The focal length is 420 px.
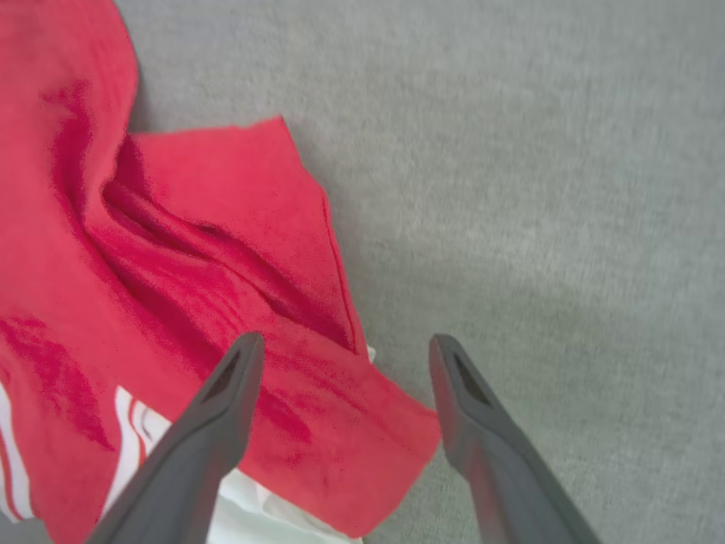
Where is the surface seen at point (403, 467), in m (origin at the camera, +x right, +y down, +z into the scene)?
(0.014, 0.068, 0.148)

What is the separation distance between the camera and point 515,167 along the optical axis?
167mm

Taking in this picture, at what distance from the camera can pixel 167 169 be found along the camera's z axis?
168mm

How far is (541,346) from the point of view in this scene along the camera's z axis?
0.162 m

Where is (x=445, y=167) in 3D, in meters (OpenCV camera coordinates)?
(0.033, -0.041, 0.168)

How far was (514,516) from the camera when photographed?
0.063 meters

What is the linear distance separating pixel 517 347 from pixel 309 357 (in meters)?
0.077

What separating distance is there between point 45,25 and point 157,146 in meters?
0.083

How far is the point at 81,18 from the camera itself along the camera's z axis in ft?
0.595

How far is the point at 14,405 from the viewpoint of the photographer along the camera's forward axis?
0.579 ft

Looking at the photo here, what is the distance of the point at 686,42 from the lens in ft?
0.565

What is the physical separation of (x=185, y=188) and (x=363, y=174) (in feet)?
0.235

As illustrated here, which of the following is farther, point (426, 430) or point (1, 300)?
point (1, 300)

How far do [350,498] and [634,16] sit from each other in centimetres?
21.9

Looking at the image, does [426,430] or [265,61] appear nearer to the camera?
[426,430]

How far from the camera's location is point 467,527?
16.0 cm

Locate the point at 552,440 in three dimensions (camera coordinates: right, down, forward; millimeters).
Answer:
(70, 62, 159)

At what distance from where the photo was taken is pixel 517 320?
16.3 centimetres

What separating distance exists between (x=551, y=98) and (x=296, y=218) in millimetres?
111

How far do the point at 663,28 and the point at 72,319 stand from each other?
0.267 m
